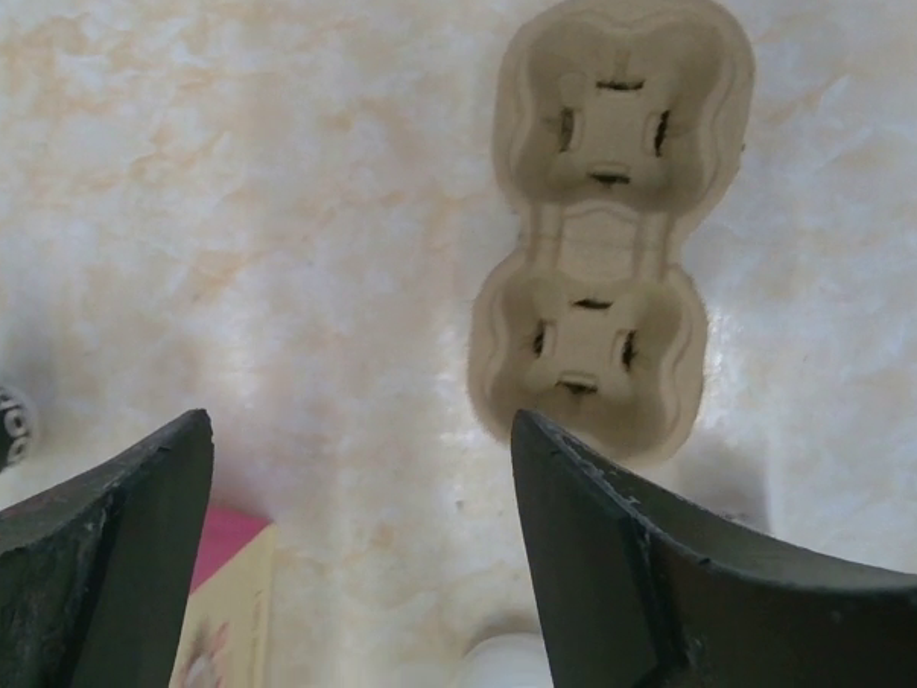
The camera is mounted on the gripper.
<question>Project the fingertip-to-cardboard cup carrier at (x=601, y=215) vector onto the approach axis: how long is it? No need to be exact. Spell it out.</question>
<answer>one hundred fifty millimetres</answer>
<question>How far should the hand move laterally to line up with the cardboard cup carrier at (x=601, y=215)? No need to be exact. Spell it out.</question>
<answer>right: one hundred five millimetres</answer>
